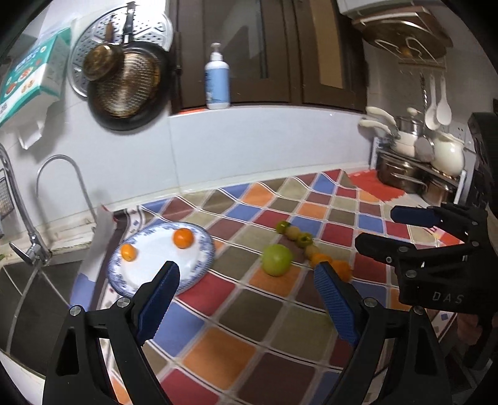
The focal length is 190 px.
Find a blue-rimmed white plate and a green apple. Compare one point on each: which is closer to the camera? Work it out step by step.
Blue-rimmed white plate: at (150, 254), depth ≈ 33.5 cm
Green apple: at (276, 259), depth ≈ 26.8 cm
Depths: 26.8 < 33.5
Closer to the camera: green apple
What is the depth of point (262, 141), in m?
0.493
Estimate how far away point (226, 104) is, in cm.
43.0
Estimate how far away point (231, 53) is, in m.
0.410
